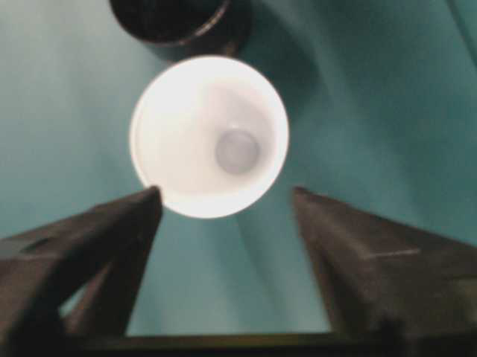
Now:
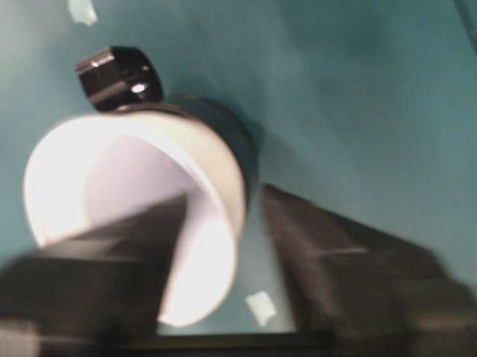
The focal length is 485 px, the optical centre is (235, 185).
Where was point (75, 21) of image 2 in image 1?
out of view
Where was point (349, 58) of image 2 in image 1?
out of view
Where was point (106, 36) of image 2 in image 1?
out of view
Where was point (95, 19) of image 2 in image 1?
out of view
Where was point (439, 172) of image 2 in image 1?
[393, 34]
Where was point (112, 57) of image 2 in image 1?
out of view
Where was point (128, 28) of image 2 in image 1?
out of view
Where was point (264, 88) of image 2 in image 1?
out of view
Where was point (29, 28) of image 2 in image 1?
out of view
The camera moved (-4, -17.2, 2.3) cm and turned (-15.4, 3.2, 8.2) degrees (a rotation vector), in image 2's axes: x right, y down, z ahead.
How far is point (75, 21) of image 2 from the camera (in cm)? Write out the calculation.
In image 1: out of view, so can't triangulate
Depth by eye ≈ 24.0 cm
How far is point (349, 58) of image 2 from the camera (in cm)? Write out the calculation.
In image 1: out of view, so can't triangulate
Depth by eye ≈ 22.9 cm
